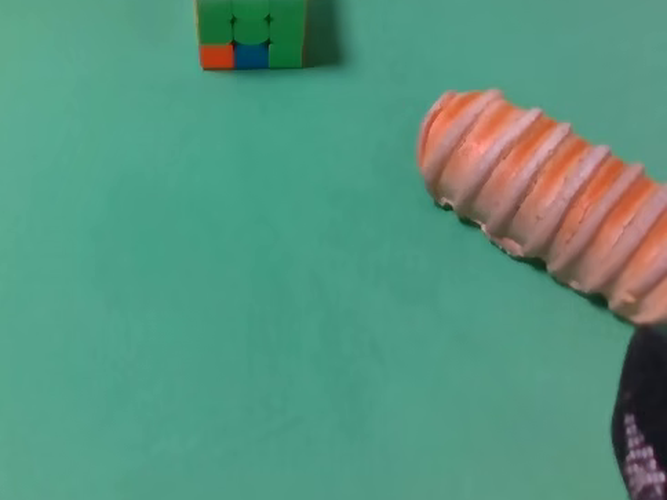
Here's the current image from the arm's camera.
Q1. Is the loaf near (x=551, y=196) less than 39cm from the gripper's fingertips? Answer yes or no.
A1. yes

